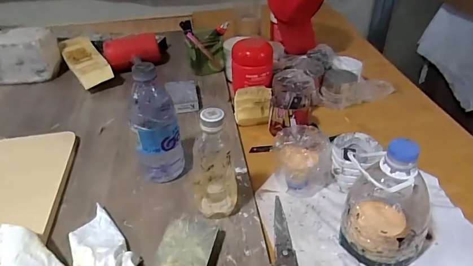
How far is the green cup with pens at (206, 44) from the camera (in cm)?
85.5
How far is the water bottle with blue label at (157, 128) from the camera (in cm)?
52.9
